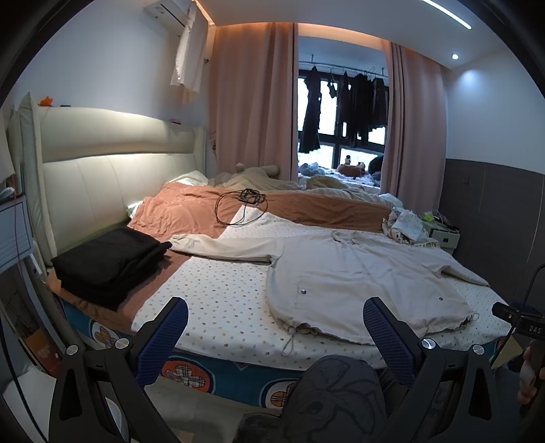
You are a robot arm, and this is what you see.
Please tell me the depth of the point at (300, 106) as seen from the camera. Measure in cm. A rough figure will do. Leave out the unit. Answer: 216
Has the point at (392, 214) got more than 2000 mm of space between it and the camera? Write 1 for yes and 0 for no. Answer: 0
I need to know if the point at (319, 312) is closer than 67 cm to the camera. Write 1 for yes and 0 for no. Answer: 1
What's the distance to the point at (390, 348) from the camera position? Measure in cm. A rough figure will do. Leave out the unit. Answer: 8
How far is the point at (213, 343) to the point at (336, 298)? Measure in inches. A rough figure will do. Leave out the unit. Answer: 13
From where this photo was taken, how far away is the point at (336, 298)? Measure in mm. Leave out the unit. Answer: 512
